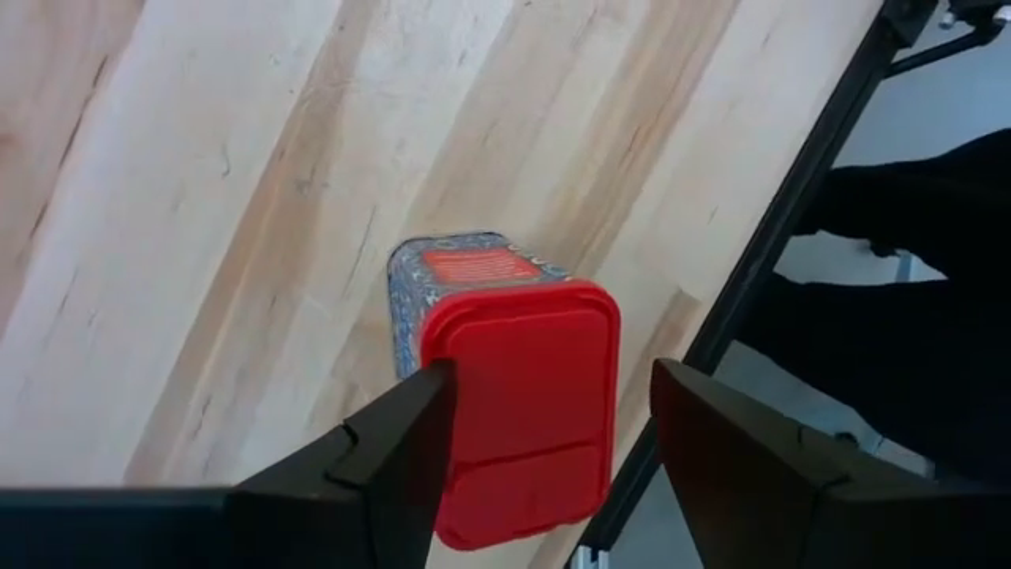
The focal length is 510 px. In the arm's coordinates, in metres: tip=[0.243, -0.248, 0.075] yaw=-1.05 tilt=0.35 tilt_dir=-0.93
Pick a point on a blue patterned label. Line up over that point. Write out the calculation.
Blue patterned label: at (447, 266)
Where the gripper would land: (551, 371)
Gap right in the image ≈ -0.014 m
Gap up in the image ≈ 0.016 m
Image right, in the arm's axes = (cos(yaw), sin(yaw)) = (cos(-1.05), sin(-1.05)) = (0.498, -0.867)
Image up, in the arm's axes = (-sin(yaw), cos(yaw)) = (0.867, 0.498)
Move = gap right × image right + gap up × image up = -0.014 × (0.498, -0.867) + 0.016 × (0.867, 0.498) = (0.007, 0.020) m
Goal = tip + move = (0.243, -0.248) + (0.007, 0.020) = (0.250, -0.228) m
Distance to move = √(0.007² + 0.020²) = 0.021 m
Lined up before the move (within 0.02 m)? 0.021 ≥ 0.02, so no
